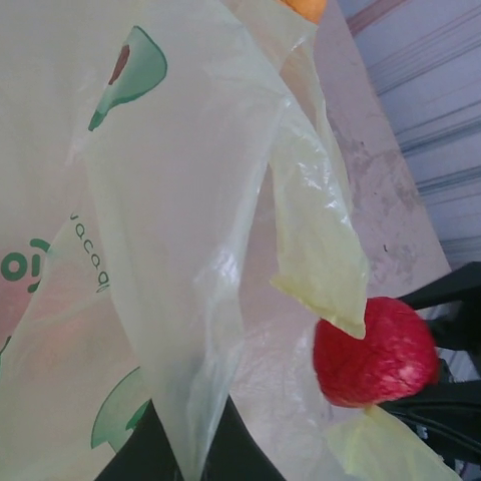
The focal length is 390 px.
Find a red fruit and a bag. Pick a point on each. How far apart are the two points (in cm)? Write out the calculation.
Red fruit: pixel (386, 366), depth ~ 19.5 cm
Bag: pixel (63, 210), depth ~ 27.3 cm
Gap in the image plane ~ 20.4 cm
Depth gap = 27.3 - 19.5 = 7.8 cm
Straight-line distance = sqrt(gap in the image plane**2 + depth gap**2) = sqrt(20.4**2 + 7.8**2) = 21.8 cm
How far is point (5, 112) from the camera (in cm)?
26.4
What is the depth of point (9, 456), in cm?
23.1
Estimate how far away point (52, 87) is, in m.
0.29
